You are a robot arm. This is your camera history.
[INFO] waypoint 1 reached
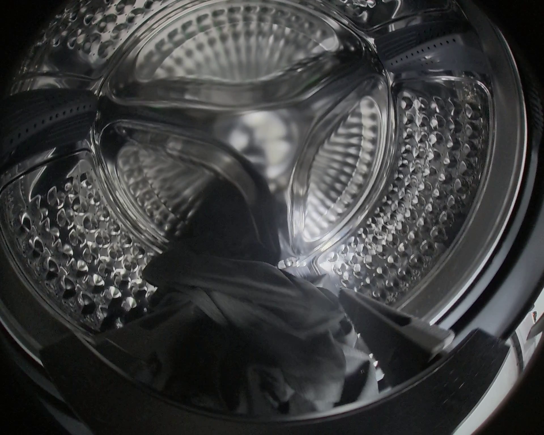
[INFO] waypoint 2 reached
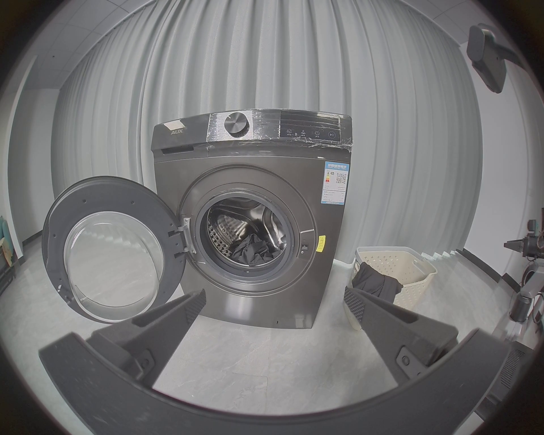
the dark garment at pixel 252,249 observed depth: 57.2 cm
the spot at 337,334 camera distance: 53.9 cm
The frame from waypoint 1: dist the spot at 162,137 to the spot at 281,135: 15.9 cm
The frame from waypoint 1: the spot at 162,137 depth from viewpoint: 15.3 cm
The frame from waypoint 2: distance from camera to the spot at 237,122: 31.7 cm
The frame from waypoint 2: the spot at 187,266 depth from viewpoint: 49.8 cm
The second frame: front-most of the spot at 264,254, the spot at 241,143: the spot at 241,143
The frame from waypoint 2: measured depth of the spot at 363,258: 66.2 cm
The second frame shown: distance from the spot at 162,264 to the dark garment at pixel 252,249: 32.5 cm
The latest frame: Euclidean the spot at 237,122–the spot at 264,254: 48.1 cm
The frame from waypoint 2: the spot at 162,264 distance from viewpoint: 38.4 cm
